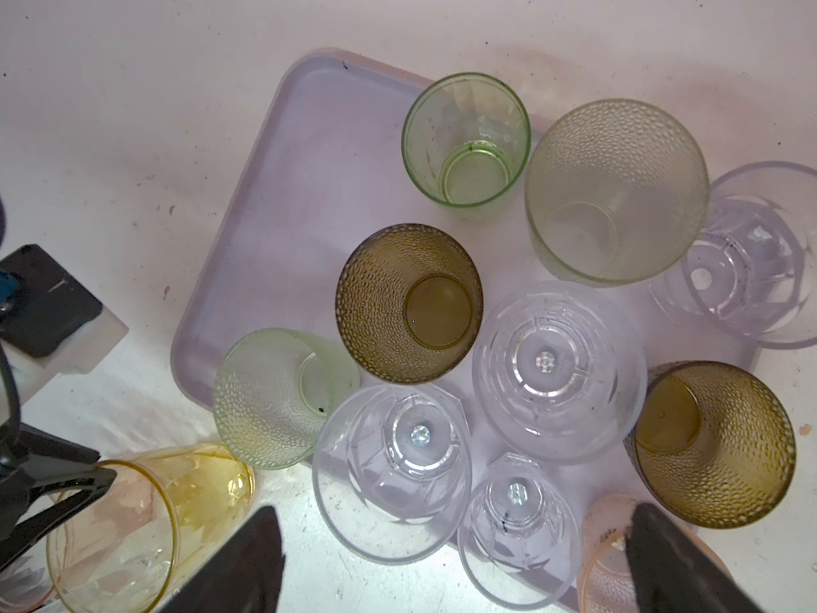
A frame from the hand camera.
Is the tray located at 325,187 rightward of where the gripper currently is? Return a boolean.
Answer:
False
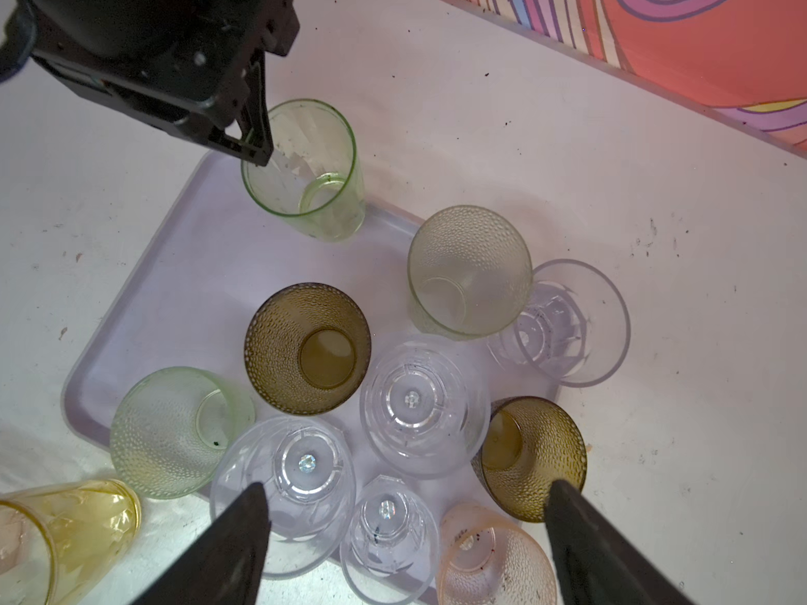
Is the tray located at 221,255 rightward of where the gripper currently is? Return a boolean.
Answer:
False
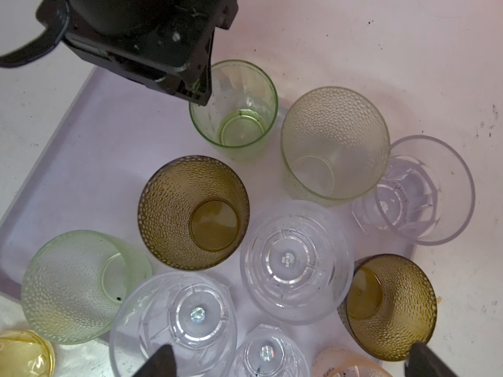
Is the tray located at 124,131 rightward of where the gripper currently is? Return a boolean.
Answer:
False
